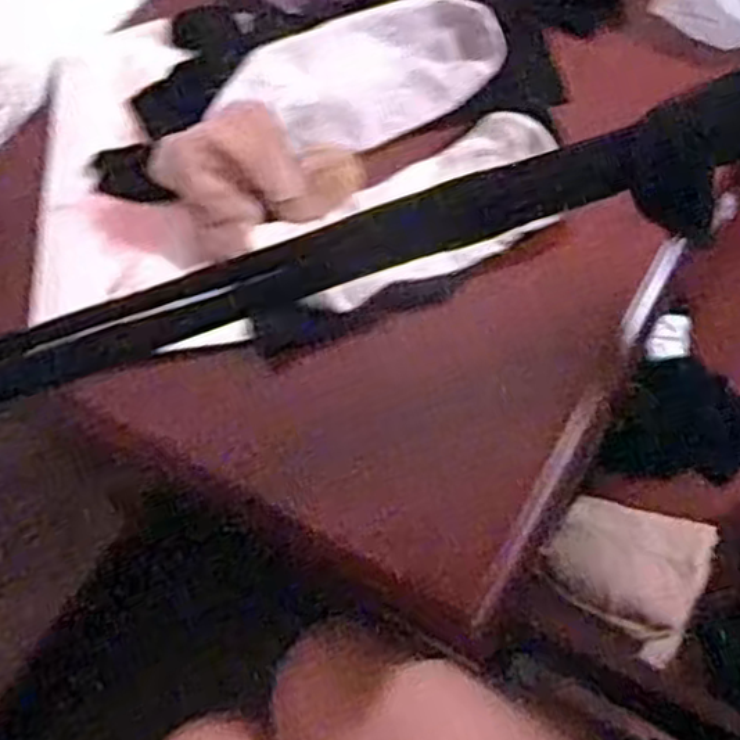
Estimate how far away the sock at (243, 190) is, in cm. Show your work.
Edges: (198, 237), (359, 155)
Real size ≈ 10.9 cm
Apparent size = √((359 − 198)² + (237 − 155)²) = 181 px
Focal length ≈ 970 px
Depth = focal length × real size ÷ apparent size = 970 × 10.9 ÷ 181 = 58.4 cm
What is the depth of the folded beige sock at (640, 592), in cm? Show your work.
Edges: (544, 543), (695, 612)
Real size ≈ 10.3 cm
Apparent size = √((695 − 544)² + (612 − 543)²) = 166 px
Depth = focal length × real size ÷ apparent size = 970 × 10.3 ÷ 166 = 60.2 cm
